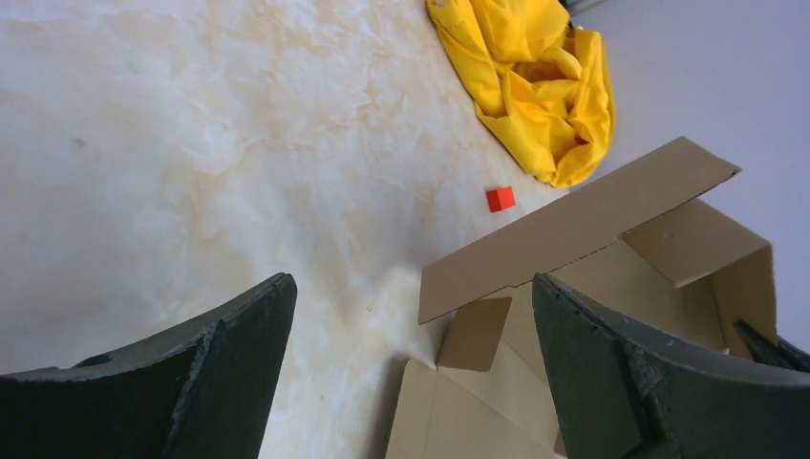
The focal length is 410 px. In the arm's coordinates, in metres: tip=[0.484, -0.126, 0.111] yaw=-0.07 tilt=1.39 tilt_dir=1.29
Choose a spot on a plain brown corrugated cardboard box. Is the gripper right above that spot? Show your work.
Plain brown corrugated cardboard box: pixel (481, 418)
Going straight down, the gripper lands at: (268, 317)
Offset right in the picture ≈ 0.217 m
Offset up in the picture ≈ -0.046 m
Picture right, in the arm's axes = (cos(yaw), sin(yaw)) = (cos(-0.07), sin(-0.07)) = (0.998, -0.070)
Picture up, in the arm's axes = (-sin(yaw), cos(yaw)) = (0.070, 0.998)
Move = offset right * picture right + offset up * picture up = 0.217 * (0.998, -0.070) + (-0.046) * (0.070, 0.998) = (0.213, -0.061) m
New position = tip + move = (0.484, -0.126) + (0.213, -0.061) = (0.697, -0.187) m
Distance to move = sqrt(0.213^2 + (-0.061)^2) = 0.222 m
Lined up (within 0.02 m)? 0.222 >= 0.02, so no
